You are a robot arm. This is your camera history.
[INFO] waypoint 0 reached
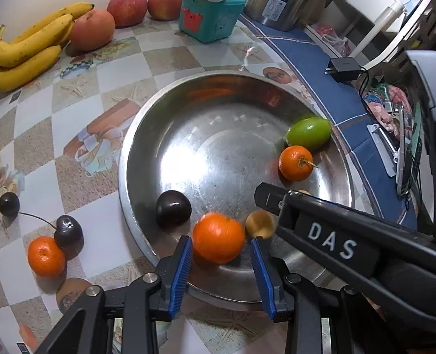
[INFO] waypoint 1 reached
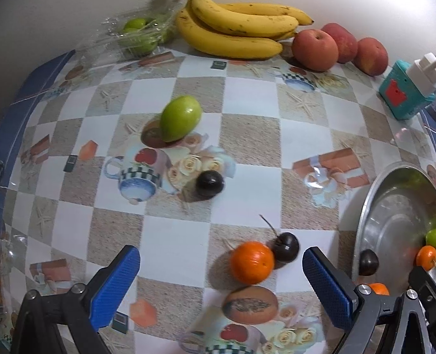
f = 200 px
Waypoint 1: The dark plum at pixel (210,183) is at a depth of 0.171 m.
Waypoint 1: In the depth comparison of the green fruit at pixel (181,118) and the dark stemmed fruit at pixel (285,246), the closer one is the dark stemmed fruit.
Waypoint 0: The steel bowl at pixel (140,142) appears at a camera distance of 0.154 m.
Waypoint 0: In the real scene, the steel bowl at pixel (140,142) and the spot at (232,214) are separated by 0.104 m, point to point.
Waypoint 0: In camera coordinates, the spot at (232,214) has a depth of 0.178 m.
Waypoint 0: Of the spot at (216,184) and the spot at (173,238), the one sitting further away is the spot at (216,184).
